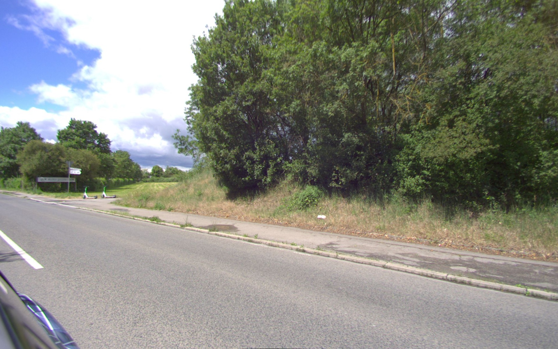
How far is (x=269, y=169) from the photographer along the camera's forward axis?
515 inches

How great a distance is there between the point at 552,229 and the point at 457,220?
1.77 meters

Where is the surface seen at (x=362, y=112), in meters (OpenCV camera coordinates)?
(3.35, -2.26, 11.11)

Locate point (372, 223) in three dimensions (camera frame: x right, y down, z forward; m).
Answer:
(2.89, 1.44, 8.57)

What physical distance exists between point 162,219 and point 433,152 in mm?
10564

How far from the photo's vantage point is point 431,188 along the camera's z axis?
8.69 meters

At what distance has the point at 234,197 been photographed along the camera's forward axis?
13967 millimetres

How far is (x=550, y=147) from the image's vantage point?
7612 millimetres

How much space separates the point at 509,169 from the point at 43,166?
2143 inches

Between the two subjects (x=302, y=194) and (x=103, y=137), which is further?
(x=103, y=137)

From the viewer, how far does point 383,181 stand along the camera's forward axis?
9.69 m

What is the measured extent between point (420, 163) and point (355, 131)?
3.21m

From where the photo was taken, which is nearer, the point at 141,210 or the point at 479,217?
the point at 479,217

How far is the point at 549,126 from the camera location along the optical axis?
24.7 feet

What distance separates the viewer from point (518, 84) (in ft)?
19.7

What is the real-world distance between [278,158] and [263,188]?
153cm

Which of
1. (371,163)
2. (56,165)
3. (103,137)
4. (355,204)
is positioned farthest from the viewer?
(103,137)

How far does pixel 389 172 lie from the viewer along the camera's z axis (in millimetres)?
9582

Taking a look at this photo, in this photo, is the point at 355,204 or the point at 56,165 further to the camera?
the point at 56,165

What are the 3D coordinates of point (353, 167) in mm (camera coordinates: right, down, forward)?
(2790, -211, 10275)

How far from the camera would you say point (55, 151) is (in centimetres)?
4517

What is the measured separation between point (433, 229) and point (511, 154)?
2.76 m

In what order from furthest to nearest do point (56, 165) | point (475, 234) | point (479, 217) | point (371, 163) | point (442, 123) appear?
point (56, 165), point (371, 163), point (442, 123), point (479, 217), point (475, 234)
